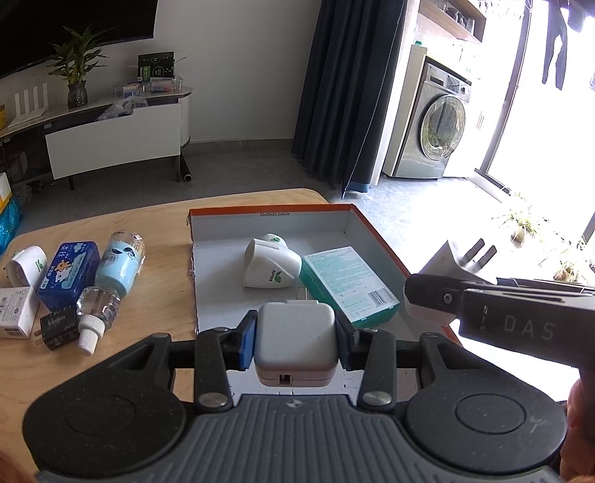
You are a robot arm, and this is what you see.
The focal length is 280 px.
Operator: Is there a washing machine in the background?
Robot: Yes, there is a front-loading washing machine in the background.
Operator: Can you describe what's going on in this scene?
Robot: A black gripper is holding a white charger-like block over an open box on a wooden table, with a white cup and a carton inside the box. More small items, including bottles and little boxes, sit on the left side of the table. Behind it are a TV stand with a plant, a dark curtain and a bright area with a washing machine.
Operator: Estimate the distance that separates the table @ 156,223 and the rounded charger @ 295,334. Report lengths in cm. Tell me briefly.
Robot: Straight-line distance, the table @ 156,223 to the rounded charger @ 295,334: 32.6 centimeters.
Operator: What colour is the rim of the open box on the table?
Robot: The rim of the box is orange-red.
